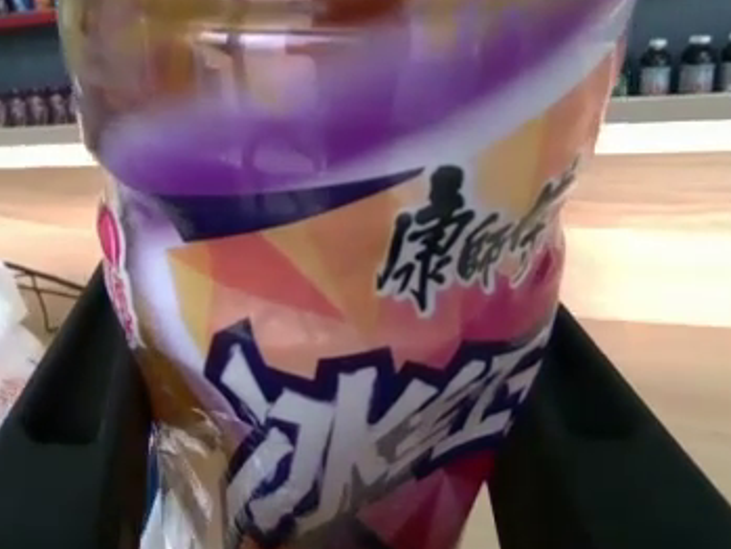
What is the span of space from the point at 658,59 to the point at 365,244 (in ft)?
6.804

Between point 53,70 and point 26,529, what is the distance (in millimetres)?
2375

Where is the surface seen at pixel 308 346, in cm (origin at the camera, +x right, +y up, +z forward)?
(-0.7, -0.8, 7.8)

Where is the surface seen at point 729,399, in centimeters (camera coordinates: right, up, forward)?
(25.8, -8.9, 53.9)

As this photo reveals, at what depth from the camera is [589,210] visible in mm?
580

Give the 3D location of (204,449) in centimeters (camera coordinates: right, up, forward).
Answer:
(-2.2, -2.4, 9.1)

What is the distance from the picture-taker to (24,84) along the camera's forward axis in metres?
2.150

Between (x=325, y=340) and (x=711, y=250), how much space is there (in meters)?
0.566

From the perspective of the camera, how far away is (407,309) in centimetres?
7.8

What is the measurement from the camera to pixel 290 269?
74 millimetres

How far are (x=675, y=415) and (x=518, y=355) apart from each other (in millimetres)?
474

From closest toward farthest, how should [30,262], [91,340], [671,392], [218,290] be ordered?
[218,290] < [91,340] < [671,392] < [30,262]

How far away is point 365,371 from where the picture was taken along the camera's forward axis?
0.264ft

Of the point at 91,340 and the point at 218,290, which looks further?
the point at 91,340

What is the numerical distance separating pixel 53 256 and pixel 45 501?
73.1 cm

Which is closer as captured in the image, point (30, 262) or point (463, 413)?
point (463, 413)

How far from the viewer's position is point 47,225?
0.723m

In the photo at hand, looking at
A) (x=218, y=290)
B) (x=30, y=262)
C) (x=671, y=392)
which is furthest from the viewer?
(x=30, y=262)

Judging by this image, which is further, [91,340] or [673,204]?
[673,204]

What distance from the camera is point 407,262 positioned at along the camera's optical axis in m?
0.075

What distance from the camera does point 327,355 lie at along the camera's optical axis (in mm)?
79

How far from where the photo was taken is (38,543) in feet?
0.216
